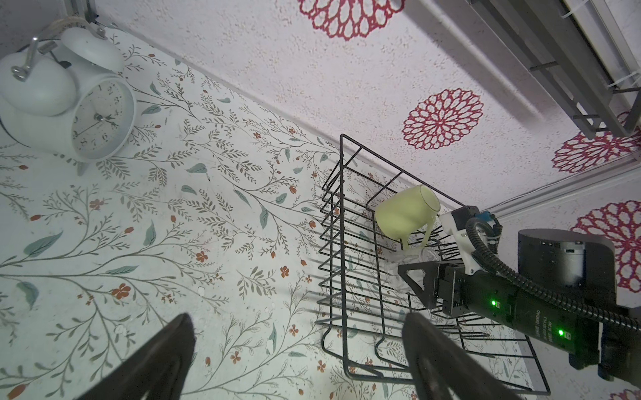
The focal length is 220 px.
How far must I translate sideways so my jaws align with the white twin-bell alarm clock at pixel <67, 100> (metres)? left by 0.216
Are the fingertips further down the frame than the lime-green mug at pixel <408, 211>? yes
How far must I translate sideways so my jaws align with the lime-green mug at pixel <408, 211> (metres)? right by 0.198
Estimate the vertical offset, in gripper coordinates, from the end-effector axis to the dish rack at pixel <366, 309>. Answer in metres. down by 0.254
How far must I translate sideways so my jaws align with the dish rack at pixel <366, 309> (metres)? right by 0.107
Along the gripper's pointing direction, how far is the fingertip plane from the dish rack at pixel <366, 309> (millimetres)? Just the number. 206
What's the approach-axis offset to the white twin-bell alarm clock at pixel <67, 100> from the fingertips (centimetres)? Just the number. 15.7
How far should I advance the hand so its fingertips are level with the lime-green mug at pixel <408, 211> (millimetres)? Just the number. 309
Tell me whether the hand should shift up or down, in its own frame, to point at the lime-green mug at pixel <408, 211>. down
